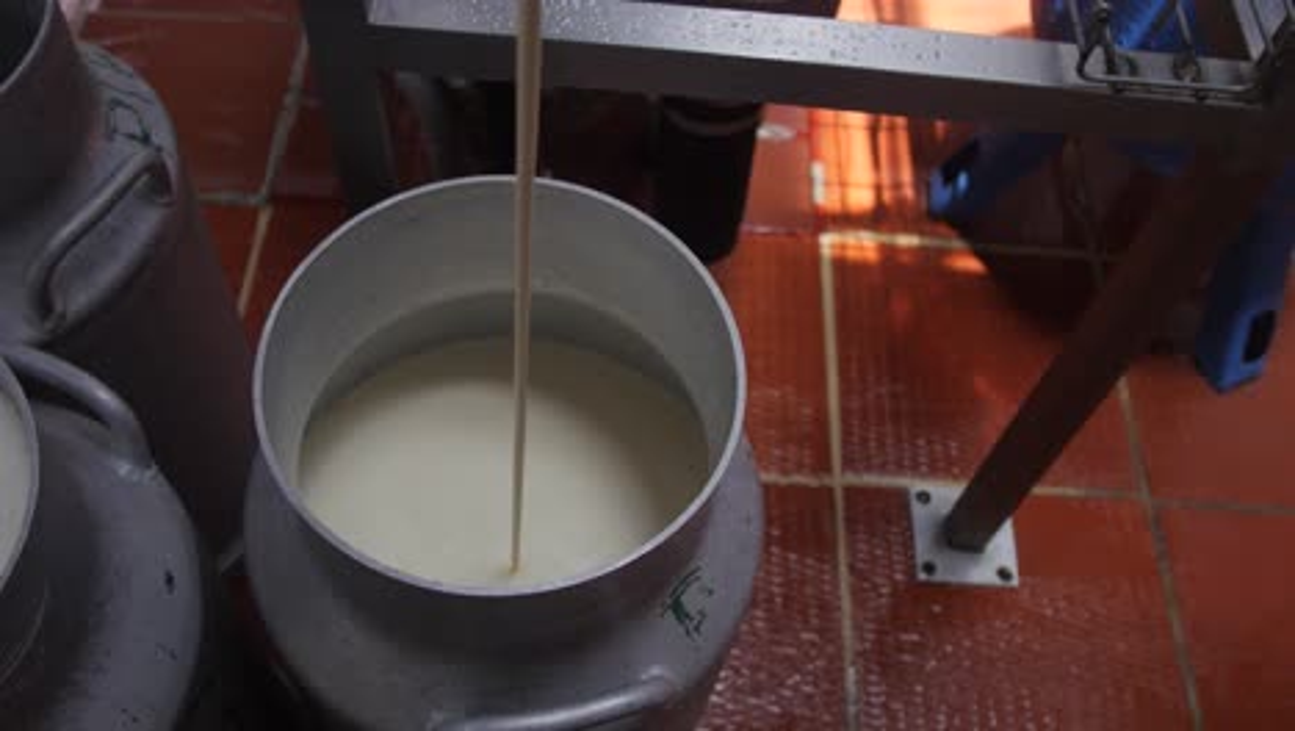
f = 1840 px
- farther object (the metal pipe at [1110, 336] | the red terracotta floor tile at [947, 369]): the red terracotta floor tile
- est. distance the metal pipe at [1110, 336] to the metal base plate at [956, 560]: 1 foot
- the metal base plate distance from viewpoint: 5 feet
